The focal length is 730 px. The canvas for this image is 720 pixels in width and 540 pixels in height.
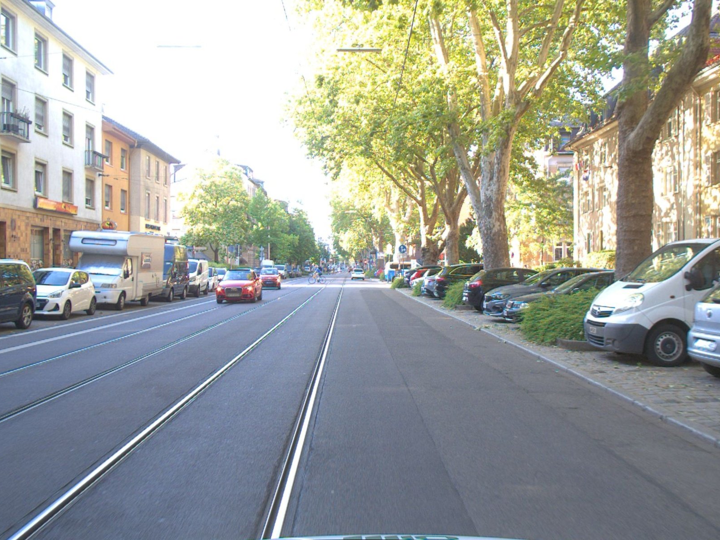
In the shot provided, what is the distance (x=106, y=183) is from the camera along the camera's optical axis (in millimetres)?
47372

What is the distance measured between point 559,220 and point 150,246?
1535 inches

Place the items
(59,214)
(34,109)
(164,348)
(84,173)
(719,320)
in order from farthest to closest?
(84,173) → (59,214) → (34,109) → (164,348) → (719,320)

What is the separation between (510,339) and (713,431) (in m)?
8.73

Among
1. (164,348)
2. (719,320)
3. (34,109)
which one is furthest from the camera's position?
(34,109)

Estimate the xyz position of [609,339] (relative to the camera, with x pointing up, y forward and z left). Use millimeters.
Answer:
(-1057, 11626, -3999)

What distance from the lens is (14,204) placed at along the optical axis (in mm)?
34283

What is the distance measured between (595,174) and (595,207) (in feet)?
7.14

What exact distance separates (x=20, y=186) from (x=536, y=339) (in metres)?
28.7

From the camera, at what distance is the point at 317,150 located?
136 feet

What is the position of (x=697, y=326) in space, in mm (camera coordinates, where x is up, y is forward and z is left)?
(-750, 10022, -4662)

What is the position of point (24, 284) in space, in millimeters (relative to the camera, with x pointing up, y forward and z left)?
(-359, 18898, 8719)

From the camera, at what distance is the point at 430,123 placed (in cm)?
3281

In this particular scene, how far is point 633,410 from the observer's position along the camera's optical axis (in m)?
8.42

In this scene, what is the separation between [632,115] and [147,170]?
44.9 m

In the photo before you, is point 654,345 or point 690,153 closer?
point 654,345

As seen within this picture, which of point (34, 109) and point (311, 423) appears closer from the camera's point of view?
point (311, 423)

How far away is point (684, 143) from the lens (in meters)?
37.5

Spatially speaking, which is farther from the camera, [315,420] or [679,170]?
[679,170]

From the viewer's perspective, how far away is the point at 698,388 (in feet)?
30.3

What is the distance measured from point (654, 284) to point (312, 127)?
33.6 meters

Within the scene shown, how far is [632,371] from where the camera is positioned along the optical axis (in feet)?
34.8

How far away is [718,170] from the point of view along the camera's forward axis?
35.2 m
